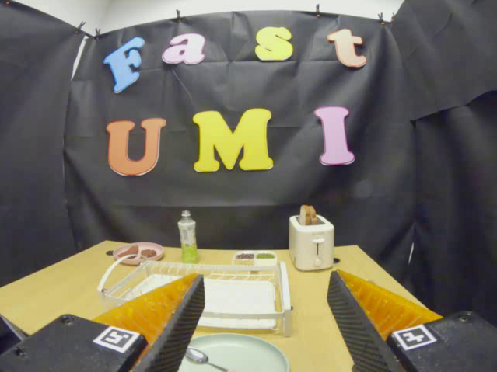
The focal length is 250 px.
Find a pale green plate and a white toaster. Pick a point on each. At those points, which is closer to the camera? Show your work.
Pale green plate: at (245, 359), depth ≈ 31.1 cm
White toaster: at (312, 241), depth ≈ 73.4 cm
Compare the depths: 31.1 < 73.4
Answer: pale green plate
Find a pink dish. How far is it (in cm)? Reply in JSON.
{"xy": [144, 251], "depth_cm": 87.3}
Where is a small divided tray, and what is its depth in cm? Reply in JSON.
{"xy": [256, 258], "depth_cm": 85.7}
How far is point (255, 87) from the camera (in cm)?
108.5
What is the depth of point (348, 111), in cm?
108.7
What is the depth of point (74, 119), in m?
1.001
